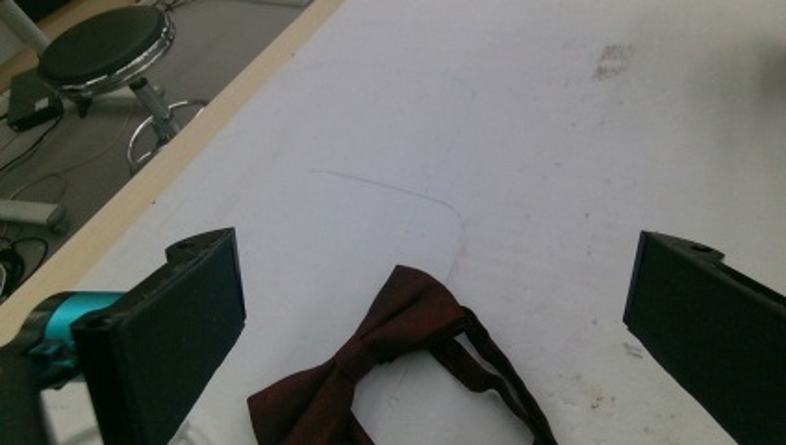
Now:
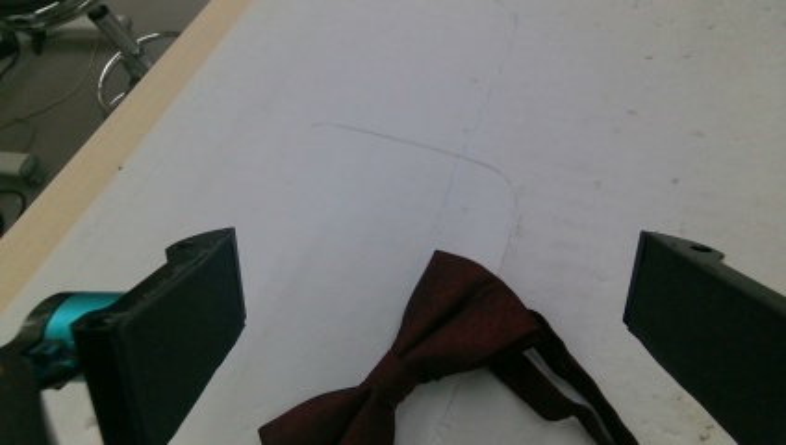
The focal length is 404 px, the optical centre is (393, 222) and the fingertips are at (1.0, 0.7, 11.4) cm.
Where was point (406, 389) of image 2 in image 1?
[365, 367]
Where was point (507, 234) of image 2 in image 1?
[454, 254]
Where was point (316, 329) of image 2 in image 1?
[299, 324]
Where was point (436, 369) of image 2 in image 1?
[389, 352]
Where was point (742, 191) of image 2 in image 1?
[636, 223]
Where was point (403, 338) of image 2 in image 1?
[364, 325]
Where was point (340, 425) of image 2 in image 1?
[310, 390]
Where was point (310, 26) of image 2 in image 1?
[314, 97]
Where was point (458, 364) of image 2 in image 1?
[404, 344]
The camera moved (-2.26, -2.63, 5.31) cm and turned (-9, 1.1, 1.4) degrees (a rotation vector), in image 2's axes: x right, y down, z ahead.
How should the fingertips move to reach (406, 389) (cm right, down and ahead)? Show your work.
In image 1: (365, 367)
Lens distortion: small
Without the rotation = (365, 367) rotated by (9, -1.1, -1.4) degrees = (361, 300)
Disparity in y = 300 - 389 = -89 px
Pixels from centre = 300 - 222 = 78 px
Depth = (focal length * move down - pixels from centre * move ahead) / disparity = (404 * (-2.63) - 78 * 5.31) / (-89) = (-1062.52 - 414.18) / (-89) = -1476.7 / (-89) = 16.6 cm
Right of the camera = (x - centre x) * depth / focal length = (406 - 393) * 16.6 / 404 = 0.5 cm
Down from the camera = (y - centre y) * depth / focal length = (389 - 222) * 16.6 / 404 = 6.9 cm
Offset = (right, down, depth) - fingertips = (0.5, 6.9, 16.6) - (1.0, 0.7, 11.4) = (-0.5, 6.2, 5.2) cm
Between the fingers? no
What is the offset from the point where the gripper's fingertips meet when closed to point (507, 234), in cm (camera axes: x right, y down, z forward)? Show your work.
In image 1: (454, 254)
Lens distortion: small
Without the rotation = (454, 254) rotated by (9, -1.1, -1.4) degrees = (446, 189)
Disparity in x = 446 - 507 = -61 px
Pixels from centre = 446 - 393 = 53 px
Depth = (focal length * move right - pixels from centre * move ahead) / disparity = (404 * (-2.26) - 53 * 5.31) / (-61) = (-913.04 - 281.43) / (-61) = -1194.47 / (-61) = 19.6 cm
Right of the camera = (x - centre x) * depth / focal length = (507 - 393) * 19.6 / 404 = 5.5 cm
Down from the camera = (y - centre y) * depth / focal length = (234 - 222) * 19.6 / 404 = 0.6 cm
Offset = (right, down, depth) - fingertips = (5.5, 0.6, 19.6) - (1.0, 0.7, 11.4) = (4.5, -0.1, 8.2) cm
Between the fingers? no
